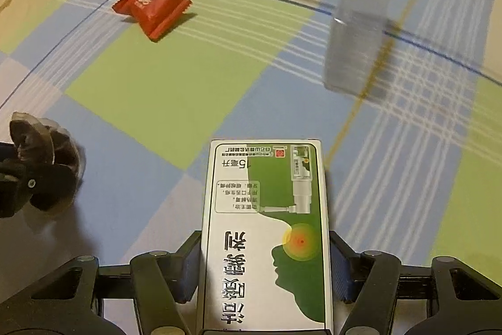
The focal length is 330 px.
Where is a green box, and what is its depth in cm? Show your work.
Position in the image: (267, 233)
Opposite edges: (201, 235), (329, 235)
Span in the image = 329 − 201 = 128 px
Physical span ≈ 4.9 cm
Distance from the camera = focal length × physical span ÷ span in the image = 330 × 4.9 ÷ 128 = 12.6 cm
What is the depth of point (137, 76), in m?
0.237
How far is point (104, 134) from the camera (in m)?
0.212
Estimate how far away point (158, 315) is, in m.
0.064
